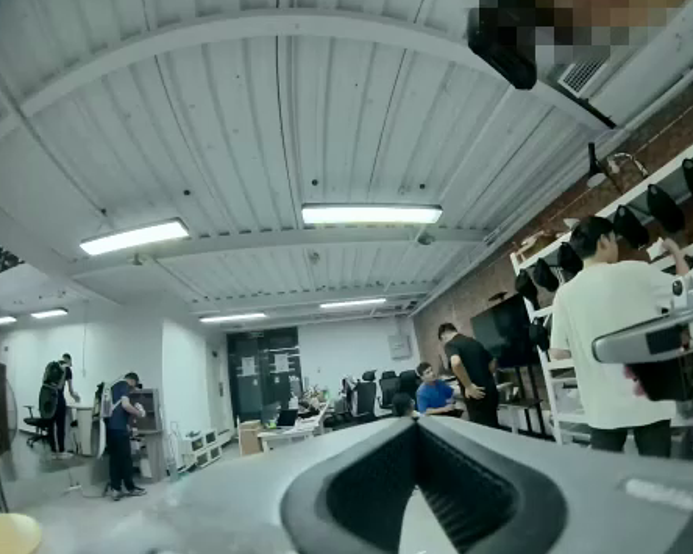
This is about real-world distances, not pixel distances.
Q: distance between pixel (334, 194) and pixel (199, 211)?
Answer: 136 cm.
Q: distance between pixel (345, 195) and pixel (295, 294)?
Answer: 261 cm.
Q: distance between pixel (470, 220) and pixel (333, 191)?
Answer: 173 cm.
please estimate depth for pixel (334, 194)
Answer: 224 cm.
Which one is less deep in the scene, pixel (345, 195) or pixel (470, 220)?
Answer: Pixel (345, 195).
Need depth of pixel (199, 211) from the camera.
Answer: 226 cm.
